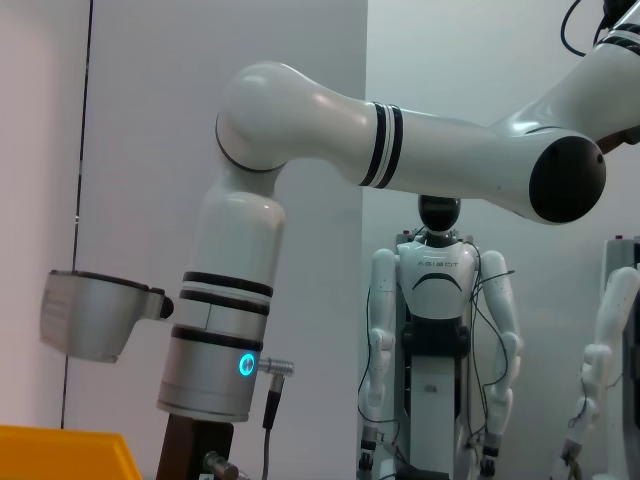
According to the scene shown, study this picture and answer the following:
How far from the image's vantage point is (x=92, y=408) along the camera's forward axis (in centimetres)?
84.9

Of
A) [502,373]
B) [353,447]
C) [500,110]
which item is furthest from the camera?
[500,110]

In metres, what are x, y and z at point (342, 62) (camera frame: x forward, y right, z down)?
(0.863, 0.041, -0.254)

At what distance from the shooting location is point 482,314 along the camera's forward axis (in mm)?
2444

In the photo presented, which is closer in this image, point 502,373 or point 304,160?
point 304,160

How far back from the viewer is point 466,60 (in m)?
2.829

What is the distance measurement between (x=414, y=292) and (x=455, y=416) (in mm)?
579

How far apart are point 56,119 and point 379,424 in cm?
206.7

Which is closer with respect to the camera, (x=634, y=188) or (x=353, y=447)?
(x=353, y=447)

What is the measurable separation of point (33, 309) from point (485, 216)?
2330mm

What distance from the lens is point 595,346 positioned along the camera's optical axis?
229.1 centimetres

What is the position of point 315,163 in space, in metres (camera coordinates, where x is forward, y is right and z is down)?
(0.849, 0.003, -0.110)

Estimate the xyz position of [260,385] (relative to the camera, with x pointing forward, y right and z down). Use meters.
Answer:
(0.825, -0.071, 0.194)

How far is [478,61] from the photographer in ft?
9.256

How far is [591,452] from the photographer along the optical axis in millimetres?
2612

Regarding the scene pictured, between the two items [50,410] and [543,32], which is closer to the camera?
[50,410]

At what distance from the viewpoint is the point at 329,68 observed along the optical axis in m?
0.864

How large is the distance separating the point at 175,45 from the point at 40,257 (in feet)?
1.179

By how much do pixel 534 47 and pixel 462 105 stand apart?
16.54 inches

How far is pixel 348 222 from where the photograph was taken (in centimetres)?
83.6

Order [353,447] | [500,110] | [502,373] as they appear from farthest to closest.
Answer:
[500,110] → [502,373] → [353,447]

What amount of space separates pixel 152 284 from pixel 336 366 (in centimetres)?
28.2

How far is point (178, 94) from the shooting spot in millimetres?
892
